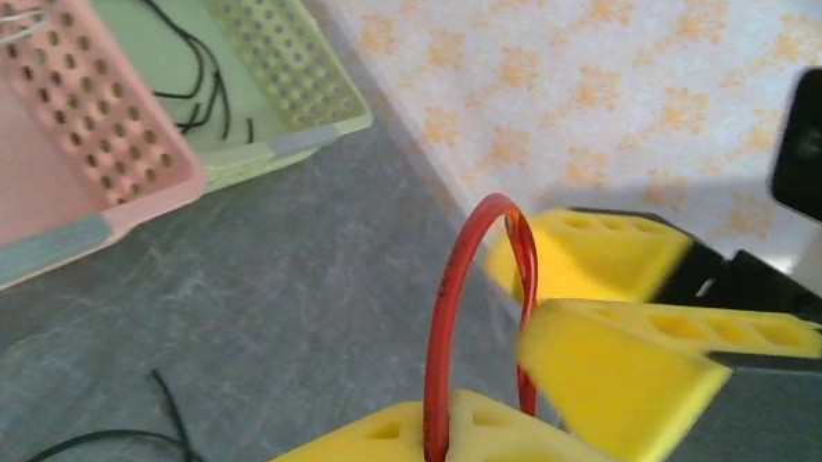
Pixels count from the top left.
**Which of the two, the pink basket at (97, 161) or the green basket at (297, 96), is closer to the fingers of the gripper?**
the pink basket

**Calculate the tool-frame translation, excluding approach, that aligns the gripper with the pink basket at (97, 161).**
7.8 inches left, 1.2 inches down

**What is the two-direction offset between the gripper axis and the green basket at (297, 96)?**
5.2 inches left, 1.5 inches down

